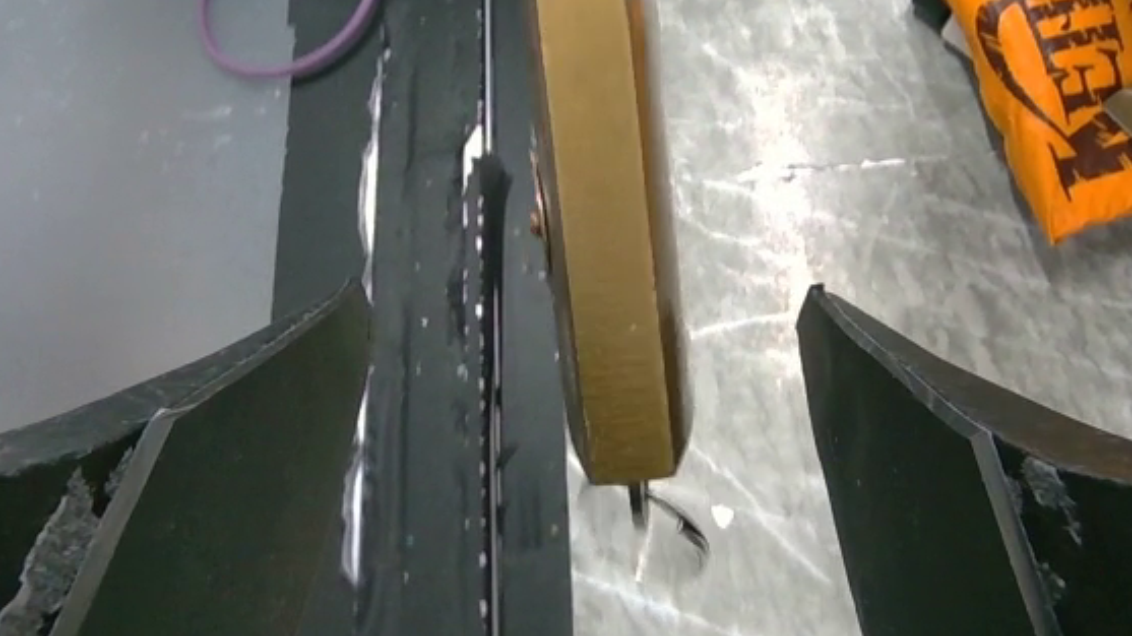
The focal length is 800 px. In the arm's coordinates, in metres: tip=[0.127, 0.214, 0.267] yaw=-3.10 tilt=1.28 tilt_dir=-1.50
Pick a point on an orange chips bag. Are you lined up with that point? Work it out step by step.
Orange chips bag: pixel (1072, 9)
Where the gripper would land if lowered vertically: (655, 459)
Error right in the picture: about 0.207 m
Error up in the picture: about 0.199 m
Picture right, in the arm's axes = (cos(yaw), sin(yaw)) = (cos(-3.10), sin(-3.10)) = (-0.999, -0.042)
Picture up, in the arm's axes = (-sin(yaw), cos(yaw)) = (0.042, -0.999)
Move = error right * picture right + error up * picture up = 0.207 * (-0.999, -0.042) + 0.199 * (0.042, -0.999) = (-0.198, -0.207) m
Goal = tip + move = (0.127, 0.214) + (-0.198, -0.207) = (-0.071, 0.007) m
Length of the move = sqrt((-0.198)^2 + (-0.207)^2) = 0.286 m
Lined up (within 0.02 m)? 0.286 >= 0.02, so no
